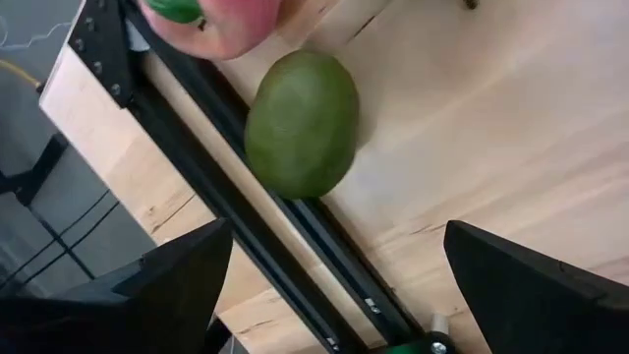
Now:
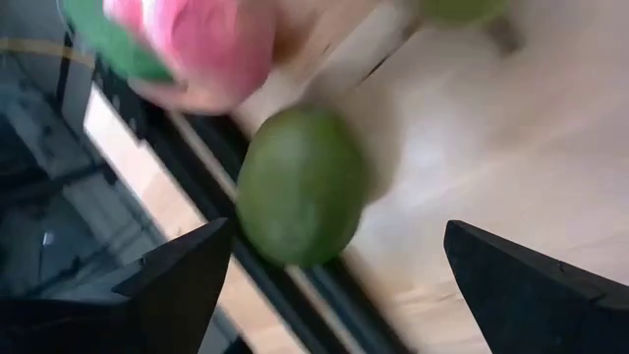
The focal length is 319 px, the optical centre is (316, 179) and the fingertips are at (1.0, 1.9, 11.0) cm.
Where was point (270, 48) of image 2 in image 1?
[278, 3]
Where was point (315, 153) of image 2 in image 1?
[326, 89]
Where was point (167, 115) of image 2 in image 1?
[152, 79]
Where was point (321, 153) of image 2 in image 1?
[331, 89]
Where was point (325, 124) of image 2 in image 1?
[332, 63]
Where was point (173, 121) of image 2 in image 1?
[158, 84]
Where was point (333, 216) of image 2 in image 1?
[334, 152]
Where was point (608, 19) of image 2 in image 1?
out of view
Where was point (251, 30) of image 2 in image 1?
out of view
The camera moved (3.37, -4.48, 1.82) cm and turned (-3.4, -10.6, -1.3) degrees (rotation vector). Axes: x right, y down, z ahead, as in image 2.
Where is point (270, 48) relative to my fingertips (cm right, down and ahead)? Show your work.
Same point in image 1: (278, 3)
Lens distortion: small
Without the rotation = (278, 3) rotated by (3.4, 10.6, 1.3) degrees = (341, -22)
Disparity in x = 341 - 270 = 71 px
Pixels from centre = 341 - 316 = 25 px
Depth = (focal length * move right - pixels from centre * move ahead) / disparity = (319 * 3.37 - 25 * 1.82) / 71 = (1075.03 - 45.5) / 71 = 1029.53 / 71 = 14.5 cm
Right of the camera = (x - centre x) * depth / focal length = (270 - 316) * 14.5 / 319 = -2.1 cm
Down from the camera = (y - centre y) * depth / focal length = (48 - 179) * 14.5 / 319 = -6.0 cm
From the fingertips = (right, down, depth) - fingertips = (-2.1, -6.0, 14.5) - (1.0, 1.9, 11.0) = (-3.1, -7.9, 3.5) cm
Between the fingers? no
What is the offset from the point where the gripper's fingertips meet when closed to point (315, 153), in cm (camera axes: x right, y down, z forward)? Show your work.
Same point in image 1: (326, 89)
Lens distortion: small
Without the rotation = (326, 89) rotated by (3.4, 10.6, 1.3) degrees = (389, 67)
Disparity in y = 67 - 153 = -86 px
Pixels from centre = 67 - 179 = -112 px
Depth = (focal length * move down - pixels from centre * move ahead) / disparity = (319 * (-4.48) - (-112) * 1.82) / (-86) = (-1429.12 - (-203.84)) / (-86) = -1225.28 / (-86) = 14.2 cm
Right of the camera = (x - centre x) * depth / focal length = (315 - 316) * 14.2 / 319 = 0.0 cm
Down from the camera = (y - centre y) * depth / focal length = (153 - 179) * 14.2 / 319 = -1.2 cm
From the fingertips = (right, down, depth) - fingertips = (0.0, -1.2, 14.2) - (1.0, 1.9, 11.0) = (-1.0, -3.1, 3.2) cm
Between the fingers? no
